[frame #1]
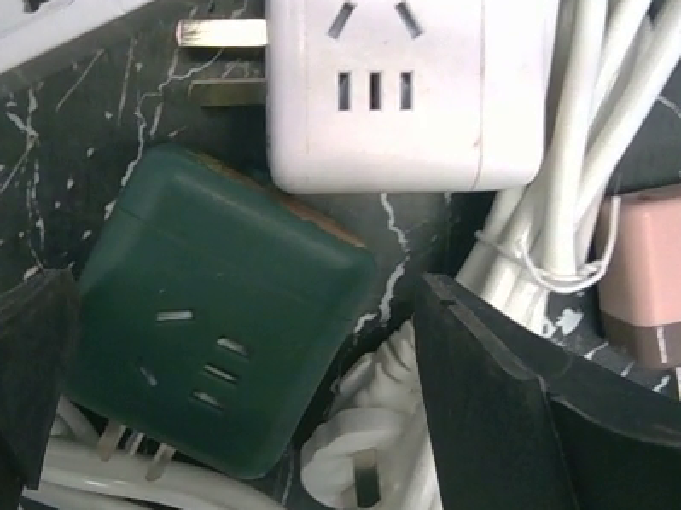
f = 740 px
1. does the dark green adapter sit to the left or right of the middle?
left
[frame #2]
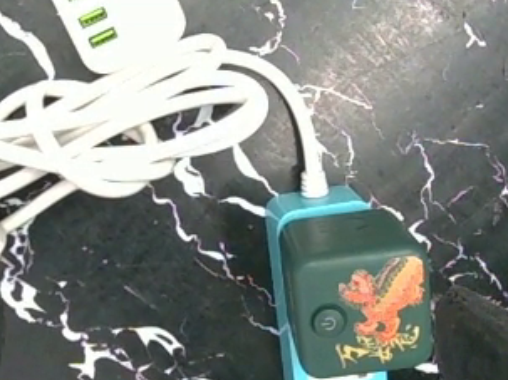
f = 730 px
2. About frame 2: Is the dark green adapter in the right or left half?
right
